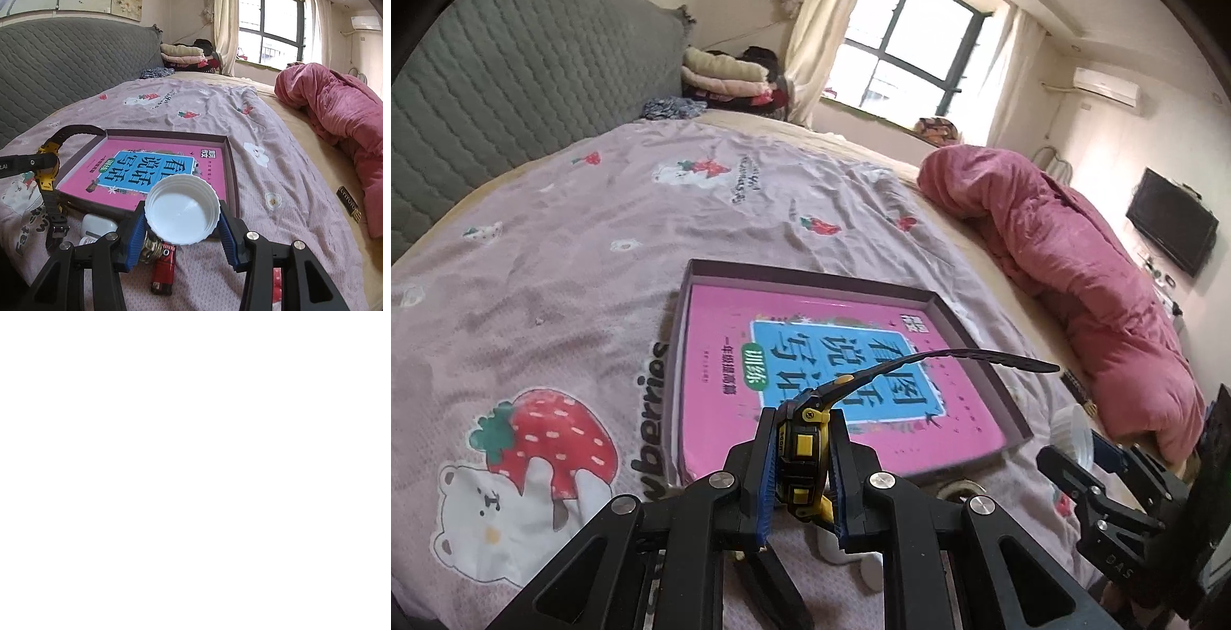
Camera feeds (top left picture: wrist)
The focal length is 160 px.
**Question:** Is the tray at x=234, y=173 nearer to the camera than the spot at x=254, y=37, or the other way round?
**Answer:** the tray at x=234, y=173

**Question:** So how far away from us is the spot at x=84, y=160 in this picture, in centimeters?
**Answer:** 29.9 cm

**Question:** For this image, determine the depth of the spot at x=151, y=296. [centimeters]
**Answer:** 12.3 cm

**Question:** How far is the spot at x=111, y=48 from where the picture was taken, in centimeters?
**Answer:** 89.2 cm

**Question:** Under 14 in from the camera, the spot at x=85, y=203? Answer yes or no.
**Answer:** yes

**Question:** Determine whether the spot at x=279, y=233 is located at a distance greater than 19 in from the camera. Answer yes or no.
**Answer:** no

